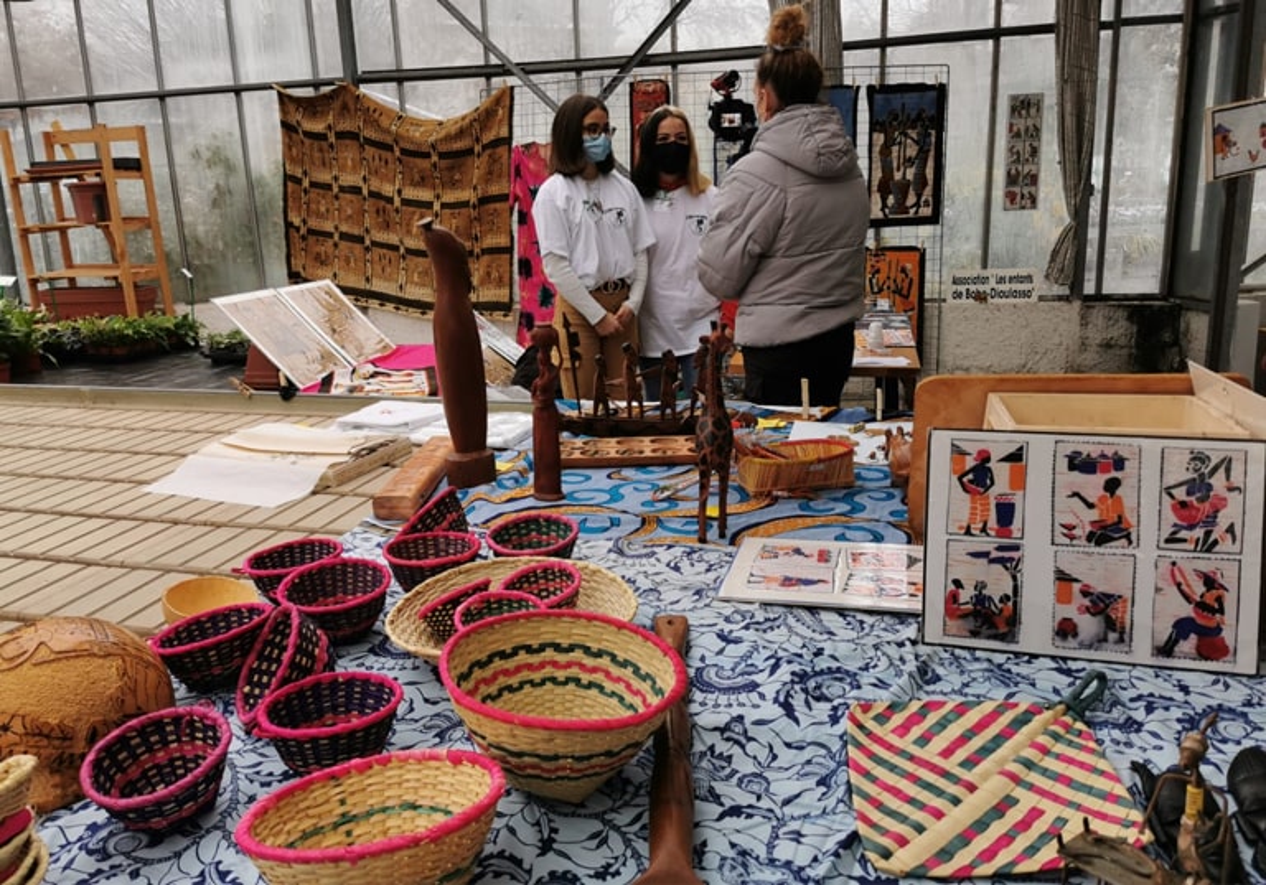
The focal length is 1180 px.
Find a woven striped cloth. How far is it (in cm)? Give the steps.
Pixel: (979, 786)
Endpoints: (851, 780), (1131, 800)
Size in pixels = sqrt((1131 - 851)^2 + (800 - 780)^2) = 281 px
True size: about 23.0 cm
Distance from the camera = focal length * true size / size in pixels = 1180 * 23.0 / 281 = 96.6 cm
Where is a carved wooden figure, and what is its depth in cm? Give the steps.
Pixel: (459, 360)
Endpoints: (442, 228), (475, 485)
Size in pixels = sqrt((475 - 442)^2 + (485 - 228)^2) = 259 px
True size: about 36.2 cm
Distance from the camera = focal length * true size / size in pixels = 1180 * 36.2 / 259 = 164.9 cm
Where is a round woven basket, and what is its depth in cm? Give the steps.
Pixel: (431, 646)
Endpoints: (388, 617), (625, 584)
Size in pixels = sqrt((625 - 388)^2 + (617 - 584)^2) = 239 px
True size: about 24.5 cm
Distance from the camera = focal length * true size / size in pixels = 1180 * 24.5 / 239 = 121.0 cm
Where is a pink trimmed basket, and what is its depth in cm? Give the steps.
Pixel: (559, 694)
Endpoints: (444, 684), (675, 701)
Size in pixels = sqrt((675 - 444)^2 + (701 - 684)^2) = 232 px
True size: about 19.9 cm
Distance from the camera = focal length * true size / size in pixels = 1180 * 19.9 / 232 = 101.2 cm
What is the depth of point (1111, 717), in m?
1.06
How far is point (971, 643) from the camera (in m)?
1.18
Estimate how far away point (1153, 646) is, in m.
1.14
